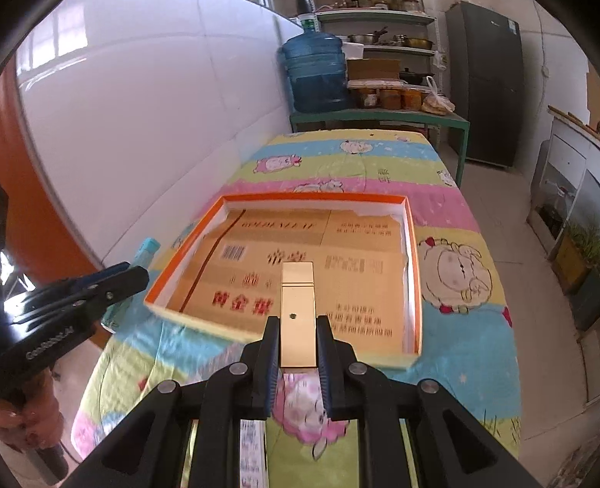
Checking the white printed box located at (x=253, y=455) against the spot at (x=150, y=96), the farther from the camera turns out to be the spot at (x=150, y=96).
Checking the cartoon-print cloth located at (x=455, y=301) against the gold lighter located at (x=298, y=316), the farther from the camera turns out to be the cartoon-print cloth.
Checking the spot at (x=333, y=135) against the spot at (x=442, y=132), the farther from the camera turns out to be the spot at (x=442, y=132).
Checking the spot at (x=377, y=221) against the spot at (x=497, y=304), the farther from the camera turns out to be the spot at (x=377, y=221).
